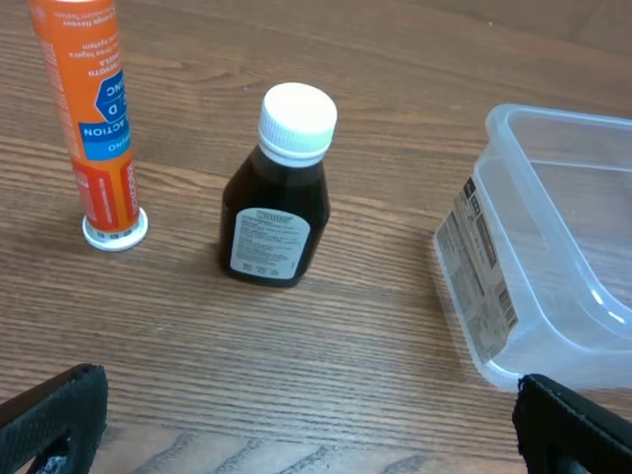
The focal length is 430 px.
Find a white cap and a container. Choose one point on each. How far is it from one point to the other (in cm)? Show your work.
White cap: pixel (298, 120), depth: about 15.9 cm
Container: pixel (587, 310), depth: about 15.6 cm
Difference in the image plane: about 12.8 cm
Depth difference = 15.9 - 15.6 = 0.3 cm
Total distance = sqrt(difference in the image plane^2 + depth difference^2) = sqrt(12.8^2 + 0.3^2) = 12.8 cm
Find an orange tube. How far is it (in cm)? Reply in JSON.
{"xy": [75, 24], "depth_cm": 13.9}
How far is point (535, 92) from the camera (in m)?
0.46
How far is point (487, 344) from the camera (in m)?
0.22
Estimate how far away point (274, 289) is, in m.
0.24
